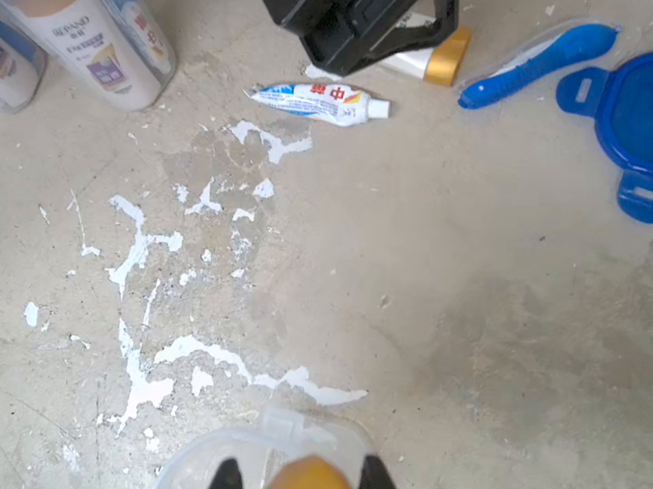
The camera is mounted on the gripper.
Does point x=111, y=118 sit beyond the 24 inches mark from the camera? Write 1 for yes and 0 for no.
0
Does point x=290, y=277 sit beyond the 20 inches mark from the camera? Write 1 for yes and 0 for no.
0
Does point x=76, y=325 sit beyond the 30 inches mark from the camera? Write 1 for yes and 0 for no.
0
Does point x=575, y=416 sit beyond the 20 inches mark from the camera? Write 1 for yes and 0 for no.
0
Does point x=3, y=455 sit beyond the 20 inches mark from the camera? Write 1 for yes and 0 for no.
0
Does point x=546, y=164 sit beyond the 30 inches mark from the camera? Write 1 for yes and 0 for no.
0
